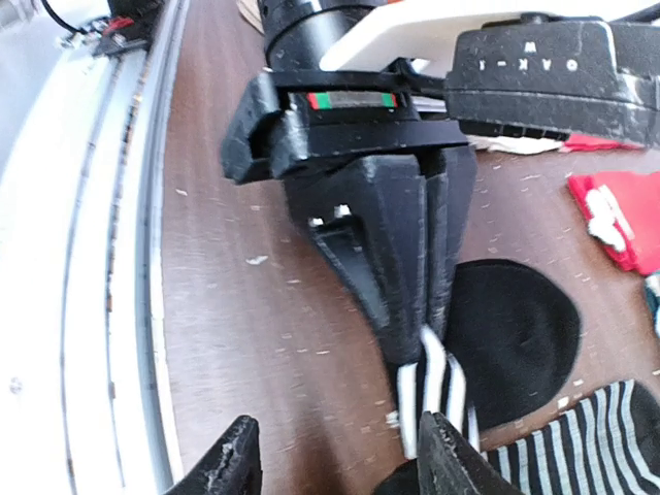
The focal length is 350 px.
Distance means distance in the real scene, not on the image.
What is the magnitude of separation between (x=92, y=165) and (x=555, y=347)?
0.295m

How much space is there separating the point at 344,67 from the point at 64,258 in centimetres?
17.9

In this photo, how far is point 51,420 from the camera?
0.375 feet

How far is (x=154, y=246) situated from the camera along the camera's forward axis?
169mm

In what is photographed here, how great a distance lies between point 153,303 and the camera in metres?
0.154

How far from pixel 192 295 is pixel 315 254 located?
0.209ft

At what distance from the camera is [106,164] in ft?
0.637

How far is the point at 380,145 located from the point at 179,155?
0.508ft

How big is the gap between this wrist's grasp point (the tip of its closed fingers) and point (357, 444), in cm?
4.8

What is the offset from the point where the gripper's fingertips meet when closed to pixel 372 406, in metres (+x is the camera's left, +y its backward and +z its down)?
(-0.014, -0.047, 0.015)

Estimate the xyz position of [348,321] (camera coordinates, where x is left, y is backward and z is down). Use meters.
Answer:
(-0.006, -0.158, 0.035)

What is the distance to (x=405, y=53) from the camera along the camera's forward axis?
9.0 centimetres

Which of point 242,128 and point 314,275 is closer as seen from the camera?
point 242,128

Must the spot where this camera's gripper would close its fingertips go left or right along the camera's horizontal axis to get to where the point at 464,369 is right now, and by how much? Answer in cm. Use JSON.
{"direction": "right", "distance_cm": 5.6}

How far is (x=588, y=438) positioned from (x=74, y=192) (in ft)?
1.072

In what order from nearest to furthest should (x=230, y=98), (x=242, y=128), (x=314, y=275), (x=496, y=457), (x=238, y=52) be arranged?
(x=242, y=128), (x=496, y=457), (x=314, y=275), (x=230, y=98), (x=238, y=52)

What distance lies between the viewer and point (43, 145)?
7.81 inches

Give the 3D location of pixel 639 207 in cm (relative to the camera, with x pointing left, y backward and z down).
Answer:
(-23.9, -20.1, -2.9)

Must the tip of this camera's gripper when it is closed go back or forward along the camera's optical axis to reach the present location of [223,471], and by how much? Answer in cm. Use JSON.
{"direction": "back", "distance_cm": 2.7}

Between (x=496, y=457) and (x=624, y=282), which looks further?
(x=624, y=282)

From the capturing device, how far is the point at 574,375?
148 mm

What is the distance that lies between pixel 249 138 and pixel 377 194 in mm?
42

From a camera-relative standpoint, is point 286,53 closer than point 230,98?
Yes

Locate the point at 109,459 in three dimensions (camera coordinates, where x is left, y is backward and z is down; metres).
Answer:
(0.100, -0.112, 0.095)

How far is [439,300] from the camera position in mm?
124

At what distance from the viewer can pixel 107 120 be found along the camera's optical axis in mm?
217

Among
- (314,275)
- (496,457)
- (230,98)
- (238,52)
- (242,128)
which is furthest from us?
(238,52)
